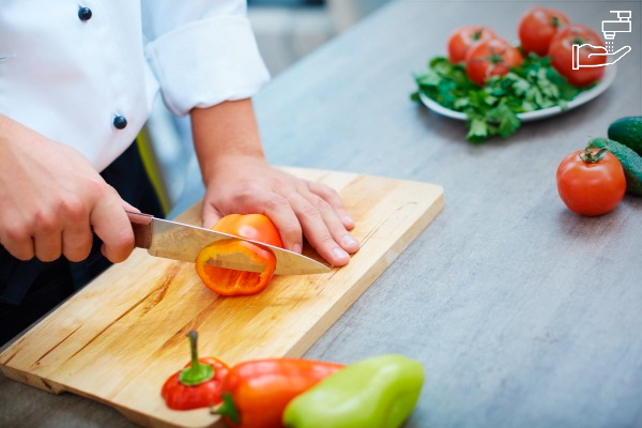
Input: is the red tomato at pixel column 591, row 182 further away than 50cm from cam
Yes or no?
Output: Yes
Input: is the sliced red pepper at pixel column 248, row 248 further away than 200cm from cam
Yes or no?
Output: No
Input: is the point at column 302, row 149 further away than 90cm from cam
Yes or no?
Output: Yes
